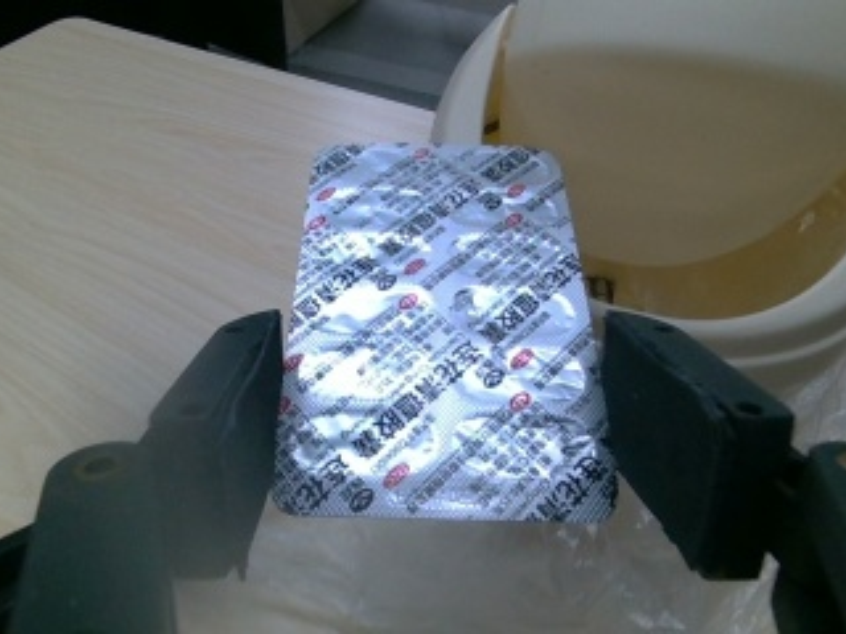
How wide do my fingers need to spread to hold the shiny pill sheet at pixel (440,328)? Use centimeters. 5.0 centimeters
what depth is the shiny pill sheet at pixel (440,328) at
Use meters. 0.092 meters
